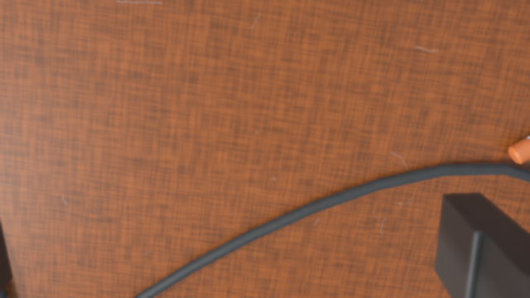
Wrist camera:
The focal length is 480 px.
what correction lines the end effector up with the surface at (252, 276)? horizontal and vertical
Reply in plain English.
Roughly 4 mm to the right and 74 mm down.
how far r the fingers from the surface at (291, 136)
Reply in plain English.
About 100 mm from the surface at (291, 136).
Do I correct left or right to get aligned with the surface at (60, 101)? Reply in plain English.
Left, judging by the image.
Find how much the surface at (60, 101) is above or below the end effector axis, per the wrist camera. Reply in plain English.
Should be 8 mm up.
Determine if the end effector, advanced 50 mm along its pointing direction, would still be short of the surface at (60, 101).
Yes
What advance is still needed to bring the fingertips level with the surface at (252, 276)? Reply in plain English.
95 mm more.
